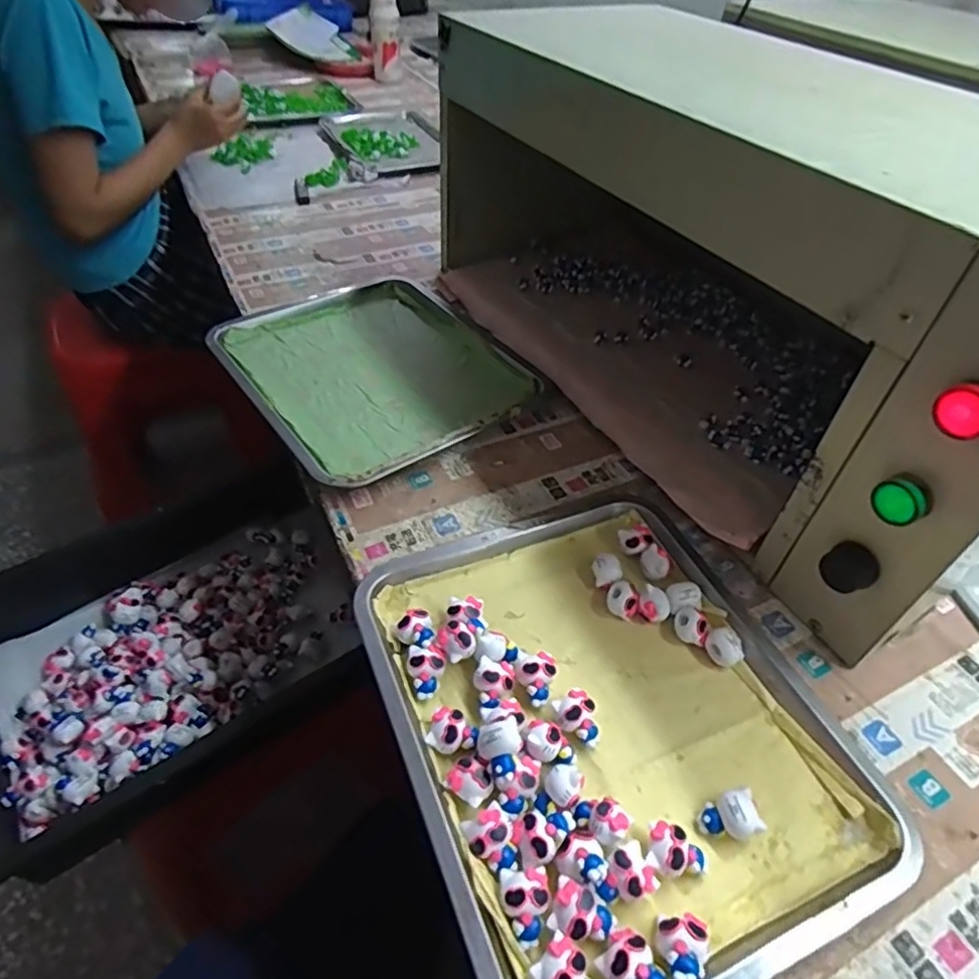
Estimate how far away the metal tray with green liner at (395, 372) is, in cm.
66.5
